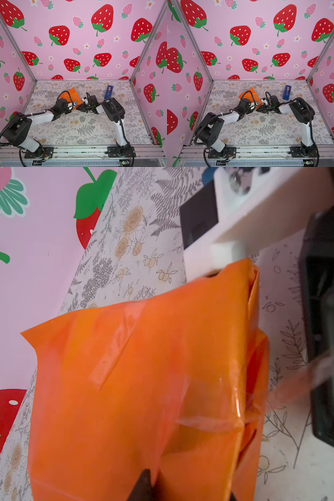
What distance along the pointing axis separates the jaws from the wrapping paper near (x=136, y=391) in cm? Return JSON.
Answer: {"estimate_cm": 3.4}
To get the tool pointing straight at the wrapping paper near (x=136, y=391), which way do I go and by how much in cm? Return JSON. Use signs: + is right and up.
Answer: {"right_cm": -2.7, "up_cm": 2.0}
